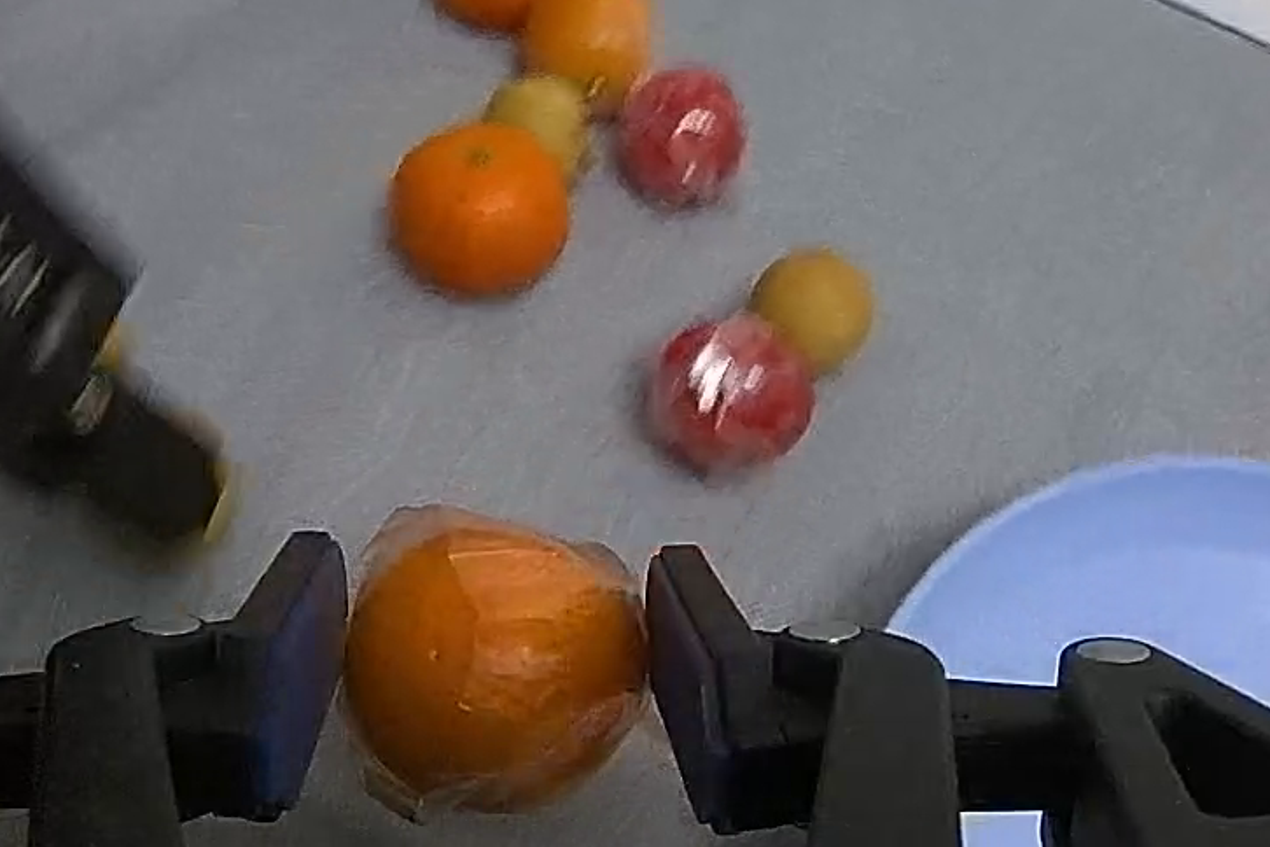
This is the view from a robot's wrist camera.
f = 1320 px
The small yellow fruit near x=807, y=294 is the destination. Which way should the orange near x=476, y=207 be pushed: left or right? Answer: right
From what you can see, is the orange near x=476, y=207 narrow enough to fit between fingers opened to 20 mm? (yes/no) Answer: no
